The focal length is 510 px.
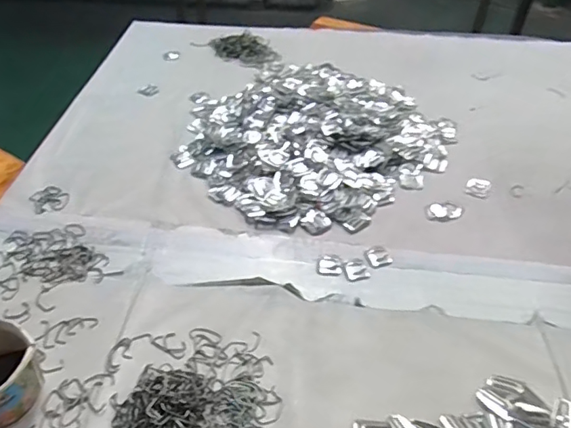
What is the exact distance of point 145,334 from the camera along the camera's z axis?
592mm

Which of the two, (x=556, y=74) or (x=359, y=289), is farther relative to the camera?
(x=556, y=74)

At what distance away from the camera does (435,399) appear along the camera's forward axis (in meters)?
0.551

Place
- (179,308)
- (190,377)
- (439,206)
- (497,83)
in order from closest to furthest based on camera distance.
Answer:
1. (190,377)
2. (179,308)
3. (439,206)
4. (497,83)

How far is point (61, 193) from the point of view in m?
0.768

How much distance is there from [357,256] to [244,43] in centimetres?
65.4

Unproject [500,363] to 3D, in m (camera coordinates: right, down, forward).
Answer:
(0.246, 0.171, 0.585)

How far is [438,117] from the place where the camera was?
0.972 metres

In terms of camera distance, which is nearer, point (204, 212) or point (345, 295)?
point (345, 295)

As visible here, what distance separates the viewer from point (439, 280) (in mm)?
673

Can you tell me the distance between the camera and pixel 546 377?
57.3 cm

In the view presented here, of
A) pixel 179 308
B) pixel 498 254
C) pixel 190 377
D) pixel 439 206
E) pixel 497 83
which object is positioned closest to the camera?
pixel 190 377

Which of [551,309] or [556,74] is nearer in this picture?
[551,309]

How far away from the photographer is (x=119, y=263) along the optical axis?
677 millimetres

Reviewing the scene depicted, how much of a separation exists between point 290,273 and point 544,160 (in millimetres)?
507

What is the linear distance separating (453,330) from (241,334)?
0.257 meters

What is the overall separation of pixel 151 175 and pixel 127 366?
1.152 ft

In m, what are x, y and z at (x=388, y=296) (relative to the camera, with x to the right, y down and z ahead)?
(0.132, 0.105, 0.652)

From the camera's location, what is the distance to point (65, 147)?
0.861 meters

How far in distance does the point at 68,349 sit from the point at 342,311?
0.327m

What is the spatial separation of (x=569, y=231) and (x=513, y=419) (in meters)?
0.337

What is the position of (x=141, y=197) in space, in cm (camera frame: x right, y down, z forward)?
(-22.4, -2.6, 78.2)

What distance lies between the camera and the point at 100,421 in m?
0.513
